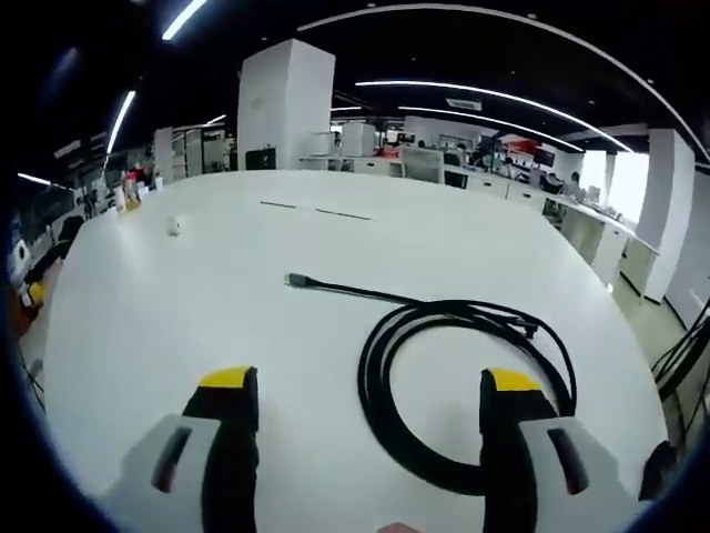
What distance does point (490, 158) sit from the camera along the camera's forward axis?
4.58 metres

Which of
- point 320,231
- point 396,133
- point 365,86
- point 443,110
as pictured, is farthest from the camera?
point 396,133

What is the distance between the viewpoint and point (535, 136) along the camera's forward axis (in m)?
4.28

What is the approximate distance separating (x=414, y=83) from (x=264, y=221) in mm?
5215

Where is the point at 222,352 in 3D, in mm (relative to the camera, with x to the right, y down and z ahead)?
(-109, 61, 143)

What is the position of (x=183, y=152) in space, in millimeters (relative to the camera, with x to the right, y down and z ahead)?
(-5624, -3609, 4773)

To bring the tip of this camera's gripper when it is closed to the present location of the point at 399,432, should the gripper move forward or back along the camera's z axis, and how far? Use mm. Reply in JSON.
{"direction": "back", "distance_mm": 23}

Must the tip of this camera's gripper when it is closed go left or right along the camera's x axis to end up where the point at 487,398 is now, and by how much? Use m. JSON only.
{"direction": "right", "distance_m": 0.039}

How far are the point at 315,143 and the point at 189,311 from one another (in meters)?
2.97

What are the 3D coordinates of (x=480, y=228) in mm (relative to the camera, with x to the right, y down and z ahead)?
(223, -85, 422)

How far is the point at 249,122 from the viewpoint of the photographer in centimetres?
262.2

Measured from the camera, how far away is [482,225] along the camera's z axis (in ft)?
1.44

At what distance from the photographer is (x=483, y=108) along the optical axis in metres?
4.23

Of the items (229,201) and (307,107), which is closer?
(229,201)

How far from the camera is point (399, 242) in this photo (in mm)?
328

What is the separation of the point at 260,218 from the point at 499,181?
220.1 cm

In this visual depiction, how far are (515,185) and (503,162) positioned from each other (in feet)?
12.84

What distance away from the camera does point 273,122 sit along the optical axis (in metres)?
2.49

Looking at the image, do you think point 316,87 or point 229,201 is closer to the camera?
point 229,201

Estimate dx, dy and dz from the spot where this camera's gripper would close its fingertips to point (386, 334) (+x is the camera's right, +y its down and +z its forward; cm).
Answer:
(0.2, -0.9, 3.9)

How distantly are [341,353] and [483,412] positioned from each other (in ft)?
0.34

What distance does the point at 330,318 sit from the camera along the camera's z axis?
0.614ft

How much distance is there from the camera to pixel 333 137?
101.26 inches

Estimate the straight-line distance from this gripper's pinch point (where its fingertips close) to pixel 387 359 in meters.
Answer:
0.02

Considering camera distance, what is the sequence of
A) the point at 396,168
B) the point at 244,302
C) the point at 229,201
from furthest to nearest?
the point at 396,168 > the point at 229,201 > the point at 244,302

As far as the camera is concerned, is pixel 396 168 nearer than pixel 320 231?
No

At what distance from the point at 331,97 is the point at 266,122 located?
117.3 cm
